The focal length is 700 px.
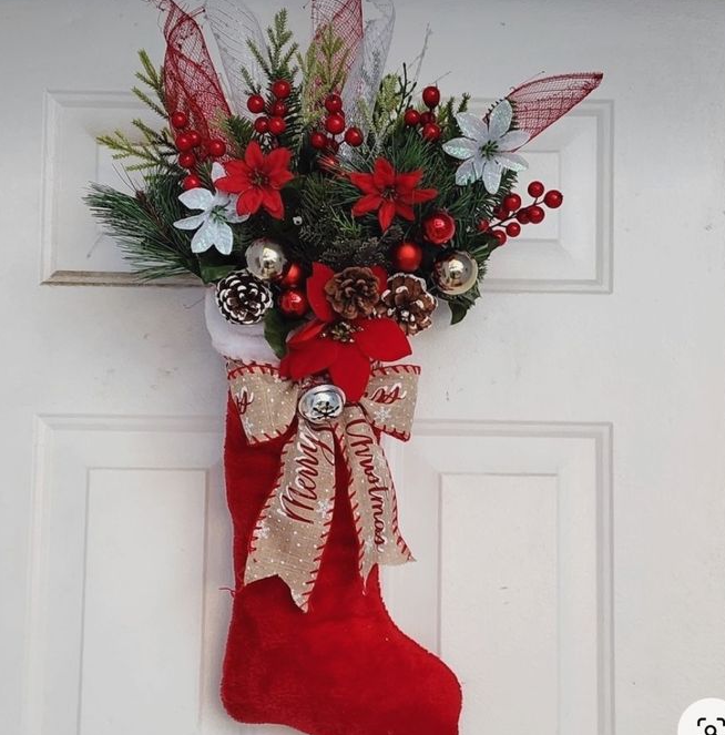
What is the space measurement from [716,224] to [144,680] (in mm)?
845

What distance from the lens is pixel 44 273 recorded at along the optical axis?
0.81 metres

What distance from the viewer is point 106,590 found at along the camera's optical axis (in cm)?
80

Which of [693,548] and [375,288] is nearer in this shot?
[375,288]

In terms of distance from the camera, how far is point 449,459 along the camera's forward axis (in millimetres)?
819

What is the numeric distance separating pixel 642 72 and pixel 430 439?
0.50m

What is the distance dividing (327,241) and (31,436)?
43 centimetres

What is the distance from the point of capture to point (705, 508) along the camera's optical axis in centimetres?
83

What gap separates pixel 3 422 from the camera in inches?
31.8

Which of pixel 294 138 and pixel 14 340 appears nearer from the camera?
pixel 294 138

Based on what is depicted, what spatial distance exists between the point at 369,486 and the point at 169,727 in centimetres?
37

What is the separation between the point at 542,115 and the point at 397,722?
62 cm

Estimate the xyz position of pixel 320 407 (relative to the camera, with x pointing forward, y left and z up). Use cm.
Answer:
(67, 4, -4)

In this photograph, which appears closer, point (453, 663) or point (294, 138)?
point (294, 138)

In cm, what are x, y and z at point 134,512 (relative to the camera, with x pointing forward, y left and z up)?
(81, 26, -17)

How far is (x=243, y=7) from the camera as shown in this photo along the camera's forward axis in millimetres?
716

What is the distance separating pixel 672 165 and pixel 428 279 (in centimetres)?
37

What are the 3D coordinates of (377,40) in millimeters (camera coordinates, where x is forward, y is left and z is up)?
(701, -15, 329)

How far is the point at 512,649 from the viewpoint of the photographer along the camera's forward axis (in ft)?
2.66

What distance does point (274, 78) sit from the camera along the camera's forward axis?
2.19 feet

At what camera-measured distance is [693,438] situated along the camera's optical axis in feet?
2.73
